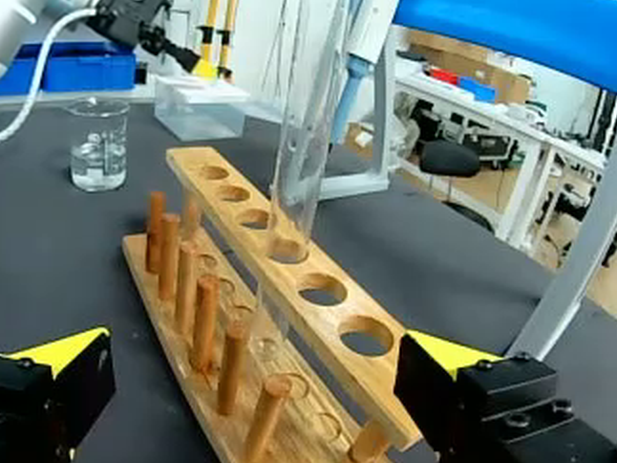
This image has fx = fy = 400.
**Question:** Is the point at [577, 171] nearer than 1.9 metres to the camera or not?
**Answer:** No

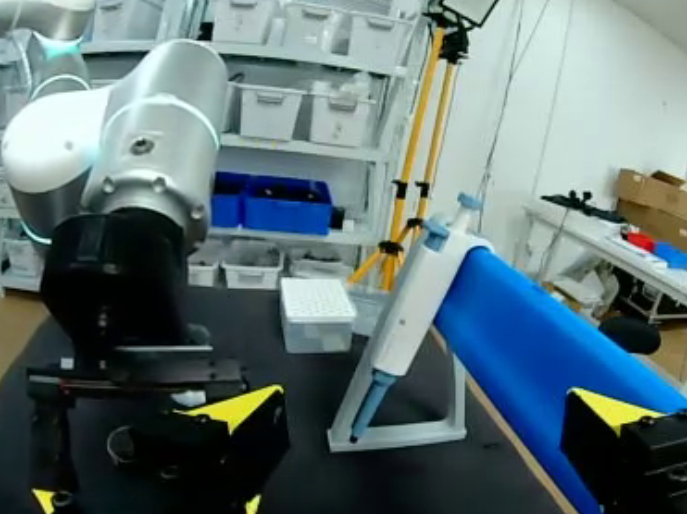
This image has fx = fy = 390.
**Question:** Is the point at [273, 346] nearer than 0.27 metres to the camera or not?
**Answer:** No

